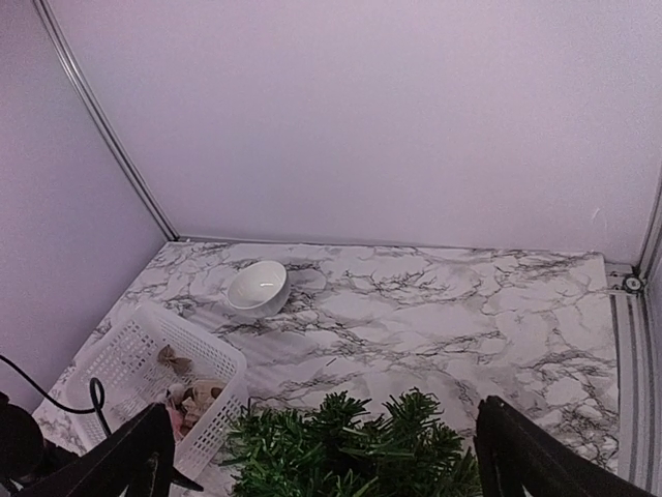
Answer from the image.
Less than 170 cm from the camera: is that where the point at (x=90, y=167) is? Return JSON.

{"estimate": true}

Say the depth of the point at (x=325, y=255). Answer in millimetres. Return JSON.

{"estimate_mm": 727}

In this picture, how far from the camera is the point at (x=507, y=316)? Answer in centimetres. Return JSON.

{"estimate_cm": 47.2}

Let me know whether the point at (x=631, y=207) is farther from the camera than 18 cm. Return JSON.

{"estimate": true}

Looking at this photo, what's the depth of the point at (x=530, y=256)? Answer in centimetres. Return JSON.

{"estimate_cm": 53.7}

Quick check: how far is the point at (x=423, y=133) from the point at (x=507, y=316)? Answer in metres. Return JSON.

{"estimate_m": 0.299}

